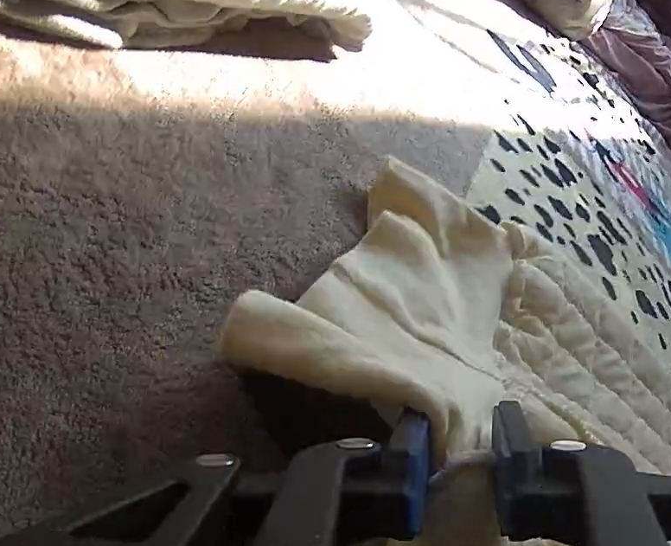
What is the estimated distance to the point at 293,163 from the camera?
280 millimetres

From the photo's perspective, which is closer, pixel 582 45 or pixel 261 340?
pixel 261 340

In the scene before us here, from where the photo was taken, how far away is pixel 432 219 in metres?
0.289

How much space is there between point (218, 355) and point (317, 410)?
0.034 m

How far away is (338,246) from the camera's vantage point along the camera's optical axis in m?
0.264

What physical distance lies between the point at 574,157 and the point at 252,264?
44.3 cm

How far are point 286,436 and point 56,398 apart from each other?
6.9 centimetres

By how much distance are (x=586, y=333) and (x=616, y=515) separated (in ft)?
0.804

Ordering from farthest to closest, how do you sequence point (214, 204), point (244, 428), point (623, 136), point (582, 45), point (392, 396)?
point (582, 45) → point (623, 136) → point (214, 204) → point (244, 428) → point (392, 396)

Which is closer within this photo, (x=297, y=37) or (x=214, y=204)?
(x=214, y=204)

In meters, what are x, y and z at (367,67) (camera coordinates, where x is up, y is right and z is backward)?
(0.127, 0.017, -0.386)

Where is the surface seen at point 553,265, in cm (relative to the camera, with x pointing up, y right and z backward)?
(0.4, 11.0, -31.4)

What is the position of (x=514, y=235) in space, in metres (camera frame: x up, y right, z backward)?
(0.019, 0.089, -0.311)

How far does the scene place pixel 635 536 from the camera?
67mm

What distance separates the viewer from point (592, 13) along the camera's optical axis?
0.941 m

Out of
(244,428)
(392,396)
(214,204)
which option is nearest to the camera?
(392,396)

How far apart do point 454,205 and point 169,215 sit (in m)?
0.144

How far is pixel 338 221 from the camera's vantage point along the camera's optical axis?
27.6 centimetres

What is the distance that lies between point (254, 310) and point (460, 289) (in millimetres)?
121

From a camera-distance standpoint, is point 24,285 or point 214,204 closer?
point 24,285

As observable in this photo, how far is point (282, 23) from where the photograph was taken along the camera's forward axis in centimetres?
34.6

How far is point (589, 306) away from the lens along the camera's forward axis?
0.314 metres

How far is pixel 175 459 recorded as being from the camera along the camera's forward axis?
161 mm
